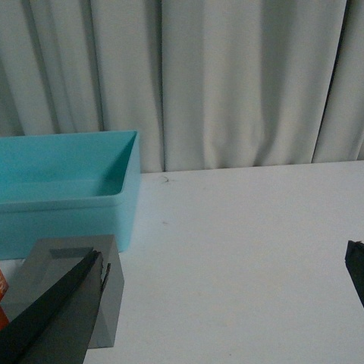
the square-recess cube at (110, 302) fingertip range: 0.259 m
